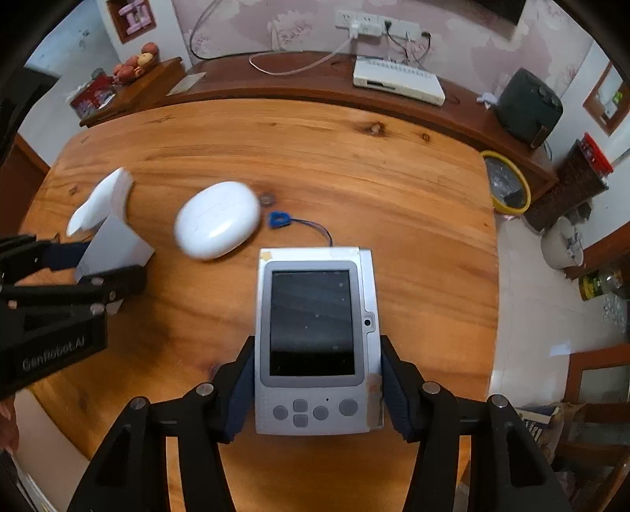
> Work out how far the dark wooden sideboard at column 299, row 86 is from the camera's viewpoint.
~605 millimetres.
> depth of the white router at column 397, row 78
~576 millimetres.
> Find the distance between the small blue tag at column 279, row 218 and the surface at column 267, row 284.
~55 millimetres.
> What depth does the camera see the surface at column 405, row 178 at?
~157 millimetres.
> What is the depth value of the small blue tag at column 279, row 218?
~144 millimetres.
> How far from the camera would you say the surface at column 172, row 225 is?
~144 millimetres.
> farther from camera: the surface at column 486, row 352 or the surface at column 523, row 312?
The surface at column 523, row 312.
